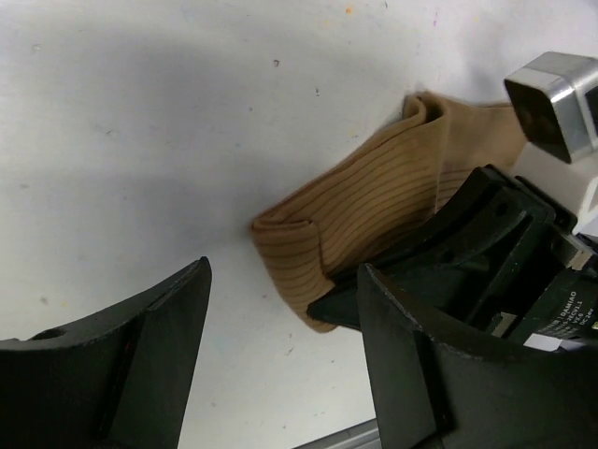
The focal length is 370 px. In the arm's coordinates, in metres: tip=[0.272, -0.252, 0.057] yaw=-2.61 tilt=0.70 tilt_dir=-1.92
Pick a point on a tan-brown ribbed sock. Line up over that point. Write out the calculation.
Tan-brown ribbed sock: at (353, 210)
Spot straight below the gripper: (235, 226)
Offset right in the image ≈ 0.068 m
Offset up in the image ≈ -0.004 m
Image right, in the arm's axes = (cos(yaw), sin(yaw)) = (cos(-2.61), sin(-2.61)) = (-0.862, -0.507)
Image up, in the arm's axes = (-sin(yaw), cos(yaw)) = (0.507, -0.862)
Move = offset right × image right + offset up × image up = 0.068 × (-0.862, -0.507) + (-0.004) × (0.507, -0.862) = (-0.061, -0.031) m
Goal = tip + move = (0.272, -0.252) + (-0.061, -0.031) = (0.211, -0.283) m
Length of the move = √((-0.061)² + (-0.031)²) = 0.068 m
Lined up before the move (within 0.02 m)? 0.068 ≥ 0.02, so no
